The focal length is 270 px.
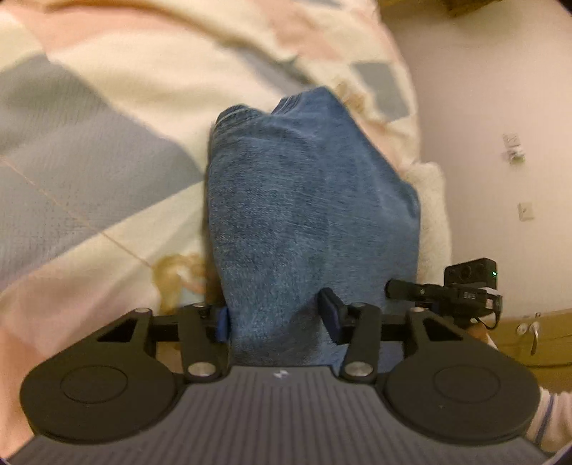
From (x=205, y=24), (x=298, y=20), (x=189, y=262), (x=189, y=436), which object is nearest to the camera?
(x=189, y=436)

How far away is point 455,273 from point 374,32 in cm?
47.7

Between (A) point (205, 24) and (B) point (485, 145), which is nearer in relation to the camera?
(A) point (205, 24)

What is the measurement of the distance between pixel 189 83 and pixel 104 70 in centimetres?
6.0

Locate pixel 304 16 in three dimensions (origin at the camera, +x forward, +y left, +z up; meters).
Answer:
(0.298, -0.032, 0.311)

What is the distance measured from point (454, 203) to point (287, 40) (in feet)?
4.665

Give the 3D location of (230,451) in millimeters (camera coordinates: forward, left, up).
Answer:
(35, 9, -41)

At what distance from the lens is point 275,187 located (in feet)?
0.442

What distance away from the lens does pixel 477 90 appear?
3.641 feet

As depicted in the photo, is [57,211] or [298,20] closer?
[57,211]

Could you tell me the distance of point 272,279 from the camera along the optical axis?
0.418 feet

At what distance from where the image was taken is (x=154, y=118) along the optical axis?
0.128 meters

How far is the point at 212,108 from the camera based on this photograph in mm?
161

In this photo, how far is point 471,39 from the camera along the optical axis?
105.0 cm

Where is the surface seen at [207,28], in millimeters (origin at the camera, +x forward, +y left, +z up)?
(172, 64, 169)

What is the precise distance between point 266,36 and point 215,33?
7.8cm

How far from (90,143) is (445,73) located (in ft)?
6.124

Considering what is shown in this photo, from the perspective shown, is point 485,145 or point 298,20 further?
point 485,145

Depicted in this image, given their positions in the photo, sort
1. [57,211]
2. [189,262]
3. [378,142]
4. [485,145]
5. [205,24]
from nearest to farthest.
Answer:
[57,211] < [189,262] < [205,24] < [378,142] < [485,145]

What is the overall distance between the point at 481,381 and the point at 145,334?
0.099m

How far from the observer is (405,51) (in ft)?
4.595

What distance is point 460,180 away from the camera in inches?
49.49

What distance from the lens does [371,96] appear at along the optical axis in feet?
1.337
